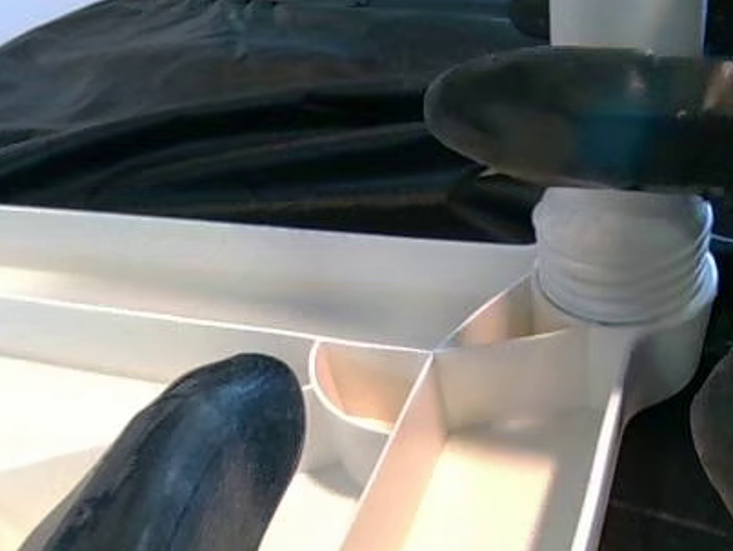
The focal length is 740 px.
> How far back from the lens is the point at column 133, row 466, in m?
It's about 0.069 m away.
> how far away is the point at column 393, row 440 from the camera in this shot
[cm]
It's 18.5 cm away.
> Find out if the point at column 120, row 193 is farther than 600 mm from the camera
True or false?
false
